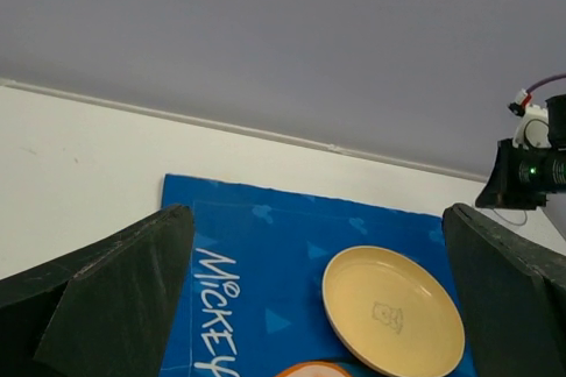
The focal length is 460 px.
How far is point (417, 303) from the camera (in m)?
0.624
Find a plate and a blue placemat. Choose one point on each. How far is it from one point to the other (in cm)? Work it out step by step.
Plate: pixel (391, 312), depth ~ 59.3 cm
Blue placemat: pixel (252, 320), depth ~ 50.6 cm
Difference across the image ~ 16.7 cm
Depth difference = 59.3 - 50.6 = 8.7 cm
Total distance = sqrt(difference across the image**2 + depth difference**2) = sqrt(16.7**2 + 8.7**2) = 18.8 cm
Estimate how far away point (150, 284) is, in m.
0.116
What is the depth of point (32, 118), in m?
0.623
